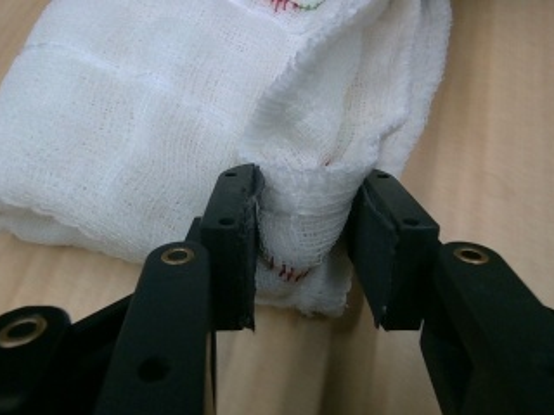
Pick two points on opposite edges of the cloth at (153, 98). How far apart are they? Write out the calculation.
True span ≈ 12.2 cm
Edge pixels: (15, 61), (401, 164)
Span in pixels = √((401 − 15)² + (164 − 61)²) = 400 px
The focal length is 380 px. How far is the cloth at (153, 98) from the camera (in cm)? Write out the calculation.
Depth = focal length × true span ÷ span in pixels = 380 × 12.2 ÷ 400 = 11.6 cm
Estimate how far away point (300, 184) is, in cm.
8.9
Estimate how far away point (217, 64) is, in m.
0.12
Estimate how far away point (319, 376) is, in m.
0.10
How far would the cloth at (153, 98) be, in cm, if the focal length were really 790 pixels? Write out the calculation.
Depth = focal length × true span ÷ span in pixels = 790 × 12.2 ÷ 400 = 24.1 cm
